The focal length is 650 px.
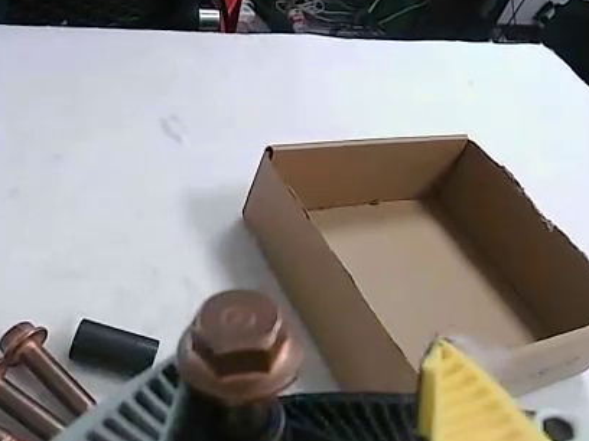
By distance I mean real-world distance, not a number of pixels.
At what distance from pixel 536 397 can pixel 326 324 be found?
0.151m

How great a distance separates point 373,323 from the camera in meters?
0.331

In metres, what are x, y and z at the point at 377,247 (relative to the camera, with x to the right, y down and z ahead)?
(0.058, 0.019, 0.460)

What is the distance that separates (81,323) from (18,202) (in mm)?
108

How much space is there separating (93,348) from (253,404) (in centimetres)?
21.5

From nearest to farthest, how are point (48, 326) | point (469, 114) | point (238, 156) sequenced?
1. point (48, 326)
2. point (238, 156)
3. point (469, 114)

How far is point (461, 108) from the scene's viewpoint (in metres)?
0.654

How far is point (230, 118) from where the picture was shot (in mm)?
507

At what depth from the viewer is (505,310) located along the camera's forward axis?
0.453 metres

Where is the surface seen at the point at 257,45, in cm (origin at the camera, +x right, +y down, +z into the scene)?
(-3.4, -16.2, 60.3)

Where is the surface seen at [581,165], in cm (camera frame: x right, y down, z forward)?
(27.9, -5.4, 65.3)

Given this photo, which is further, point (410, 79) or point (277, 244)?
point (410, 79)

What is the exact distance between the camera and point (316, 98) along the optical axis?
22.46 inches

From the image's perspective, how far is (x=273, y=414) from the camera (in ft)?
0.395

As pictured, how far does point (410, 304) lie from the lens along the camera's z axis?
0.432 metres

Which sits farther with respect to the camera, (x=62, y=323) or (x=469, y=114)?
(x=469, y=114)

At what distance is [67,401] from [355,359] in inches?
5.73

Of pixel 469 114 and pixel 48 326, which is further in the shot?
pixel 469 114

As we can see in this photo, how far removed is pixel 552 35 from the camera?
5.756 feet

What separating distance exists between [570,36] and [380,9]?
900 mm

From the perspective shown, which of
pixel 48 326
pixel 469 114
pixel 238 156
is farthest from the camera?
pixel 469 114

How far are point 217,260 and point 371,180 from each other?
142 millimetres

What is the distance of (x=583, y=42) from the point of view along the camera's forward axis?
5.536 feet
